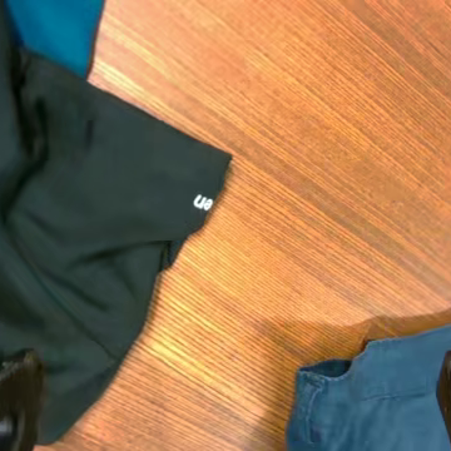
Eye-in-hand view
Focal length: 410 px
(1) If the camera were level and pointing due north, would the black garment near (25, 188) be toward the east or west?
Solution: West
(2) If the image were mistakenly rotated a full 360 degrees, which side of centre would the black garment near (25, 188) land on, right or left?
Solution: Left
